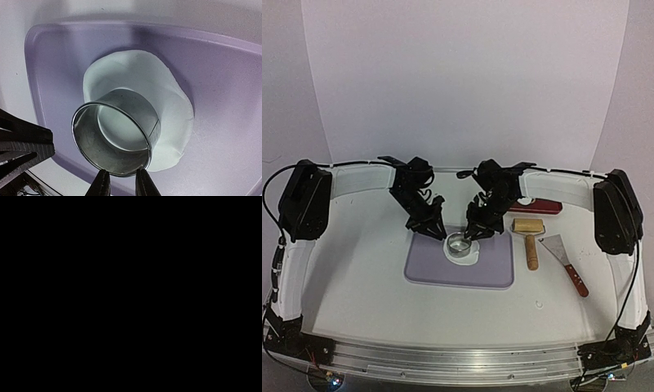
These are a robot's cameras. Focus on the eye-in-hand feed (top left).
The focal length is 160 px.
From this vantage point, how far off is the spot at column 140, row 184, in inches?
3.0
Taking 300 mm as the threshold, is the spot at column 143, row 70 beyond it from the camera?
no
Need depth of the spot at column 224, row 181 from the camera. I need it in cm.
13.2
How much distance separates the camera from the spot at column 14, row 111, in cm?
28.1
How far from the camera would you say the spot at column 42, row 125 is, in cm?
22.5
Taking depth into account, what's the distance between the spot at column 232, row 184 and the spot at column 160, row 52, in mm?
152
